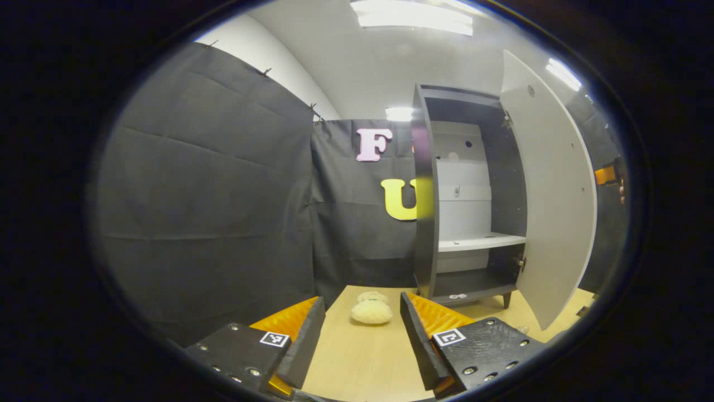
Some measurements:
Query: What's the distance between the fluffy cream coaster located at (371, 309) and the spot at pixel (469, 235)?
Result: roughly 20.7 in
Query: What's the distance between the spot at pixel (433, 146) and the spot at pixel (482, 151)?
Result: roughly 19.8 in
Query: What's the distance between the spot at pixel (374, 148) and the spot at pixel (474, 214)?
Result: roughly 37.4 in
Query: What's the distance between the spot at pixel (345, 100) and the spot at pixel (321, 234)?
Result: roughly 109.8 in
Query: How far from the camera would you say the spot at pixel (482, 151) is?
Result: That's 28.8 in.
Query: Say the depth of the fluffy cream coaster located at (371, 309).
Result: The camera is 21.1 in from the fluffy cream coaster located at (371, 309).
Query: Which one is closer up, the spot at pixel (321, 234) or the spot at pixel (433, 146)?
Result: That's the spot at pixel (433, 146).
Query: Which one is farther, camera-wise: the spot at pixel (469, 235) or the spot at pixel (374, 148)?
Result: The spot at pixel (374, 148), by depth.
